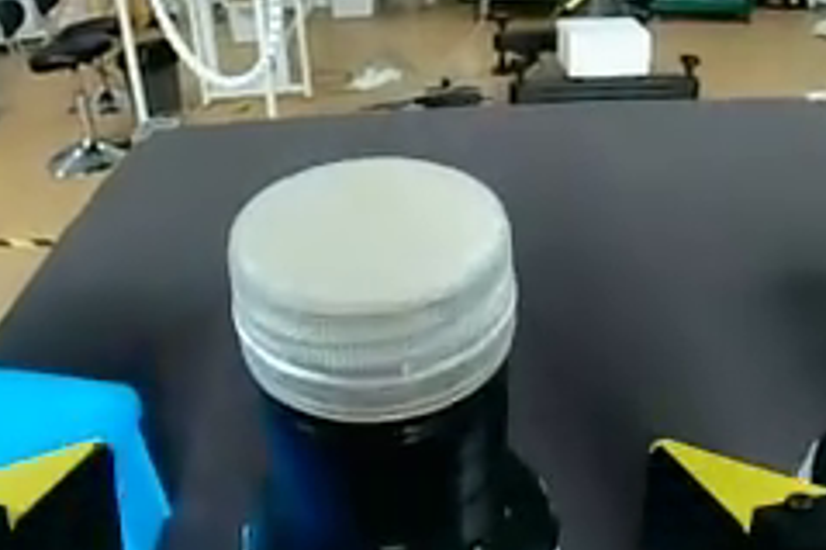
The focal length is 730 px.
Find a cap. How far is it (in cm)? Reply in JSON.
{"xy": [371, 264], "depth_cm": 9.0}
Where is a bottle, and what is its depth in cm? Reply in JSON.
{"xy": [402, 541], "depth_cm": 10.1}
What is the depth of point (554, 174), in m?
0.540
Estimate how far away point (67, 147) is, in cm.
258.3
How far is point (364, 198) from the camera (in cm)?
10.3
